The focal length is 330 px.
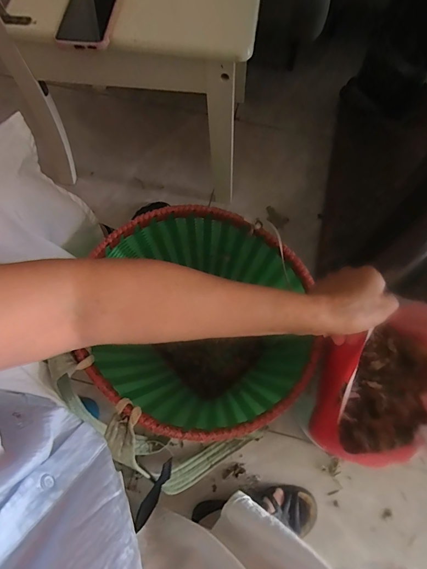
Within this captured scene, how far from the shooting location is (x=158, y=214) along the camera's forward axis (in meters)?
0.502

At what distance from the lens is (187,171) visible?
0.940m

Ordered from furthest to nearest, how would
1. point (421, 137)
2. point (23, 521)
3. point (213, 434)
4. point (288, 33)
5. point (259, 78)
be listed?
1. point (259, 78)
2. point (288, 33)
3. point (421, 137)
4. point (213, 434)
5. point (23, 521)

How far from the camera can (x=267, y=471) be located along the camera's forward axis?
678mm

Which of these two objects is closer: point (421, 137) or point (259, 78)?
point (421, 137)

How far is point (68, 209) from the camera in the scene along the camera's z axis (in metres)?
0.478

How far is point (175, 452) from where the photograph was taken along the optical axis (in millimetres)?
678

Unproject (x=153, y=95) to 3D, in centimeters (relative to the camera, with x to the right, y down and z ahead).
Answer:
(-16.9, -53.8, 95.1)

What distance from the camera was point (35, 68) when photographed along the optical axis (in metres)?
0.555

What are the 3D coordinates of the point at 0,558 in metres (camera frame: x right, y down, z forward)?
(-0.123, 0.158, 0.193)

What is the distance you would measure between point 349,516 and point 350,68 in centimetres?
108.1

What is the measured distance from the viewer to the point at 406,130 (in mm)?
783

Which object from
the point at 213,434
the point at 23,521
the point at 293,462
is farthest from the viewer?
the point at 293,462

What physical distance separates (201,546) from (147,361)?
321 millimetres

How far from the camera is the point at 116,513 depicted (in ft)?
0.795

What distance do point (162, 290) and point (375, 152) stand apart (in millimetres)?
793

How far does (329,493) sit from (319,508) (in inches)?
1.35

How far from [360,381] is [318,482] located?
365 mm

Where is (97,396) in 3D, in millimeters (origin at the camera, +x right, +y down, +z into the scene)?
(-251, 244, 726)

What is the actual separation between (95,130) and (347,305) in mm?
921

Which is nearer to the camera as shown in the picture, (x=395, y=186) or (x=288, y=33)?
(x=395, y=186)

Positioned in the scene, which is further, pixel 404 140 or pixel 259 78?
pixel 259 78

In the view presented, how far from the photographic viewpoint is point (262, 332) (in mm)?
303
